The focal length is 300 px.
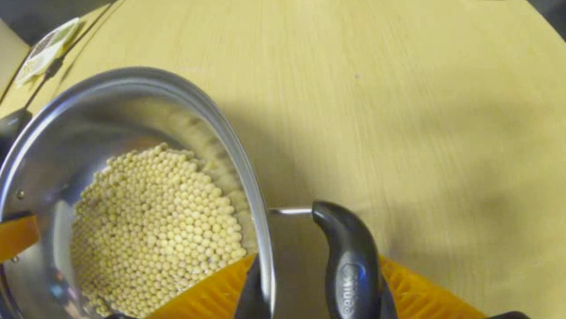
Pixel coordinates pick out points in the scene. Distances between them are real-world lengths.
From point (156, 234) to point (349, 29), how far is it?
0.272m

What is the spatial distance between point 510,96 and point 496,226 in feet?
0.431

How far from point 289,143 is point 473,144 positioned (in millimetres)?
140

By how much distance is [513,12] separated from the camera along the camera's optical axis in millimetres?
225

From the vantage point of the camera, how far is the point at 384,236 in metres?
0.171

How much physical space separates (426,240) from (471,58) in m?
0.193

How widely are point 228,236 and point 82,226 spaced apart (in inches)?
5.87

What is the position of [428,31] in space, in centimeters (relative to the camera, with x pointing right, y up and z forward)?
(14.4, 14.7, 23.6)

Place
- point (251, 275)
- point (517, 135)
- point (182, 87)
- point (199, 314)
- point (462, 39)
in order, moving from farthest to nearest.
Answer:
point (462, 39)
point (517, 135)
point (182, 87)
point (251, 275)
point (199, 314)

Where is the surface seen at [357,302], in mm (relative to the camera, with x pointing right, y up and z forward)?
(26, -61, 94)

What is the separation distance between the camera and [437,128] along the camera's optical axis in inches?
7.61

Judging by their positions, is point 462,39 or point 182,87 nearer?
point 182,87

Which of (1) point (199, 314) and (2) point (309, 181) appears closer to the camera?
(1) point (199, 314)

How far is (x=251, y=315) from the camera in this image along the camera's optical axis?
0.090 m

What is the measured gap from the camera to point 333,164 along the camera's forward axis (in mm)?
201

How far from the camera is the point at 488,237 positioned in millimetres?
150

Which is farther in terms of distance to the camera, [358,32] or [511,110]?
[358,32]

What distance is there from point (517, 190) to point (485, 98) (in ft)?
0.302

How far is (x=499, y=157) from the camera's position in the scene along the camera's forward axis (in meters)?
0.171

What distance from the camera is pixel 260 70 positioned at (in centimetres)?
25.6

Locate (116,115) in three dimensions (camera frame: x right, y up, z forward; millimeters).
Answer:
(-126, 35, 188)

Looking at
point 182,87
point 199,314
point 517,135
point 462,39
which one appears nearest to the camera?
point 199,314

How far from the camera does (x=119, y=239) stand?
0.199 metres
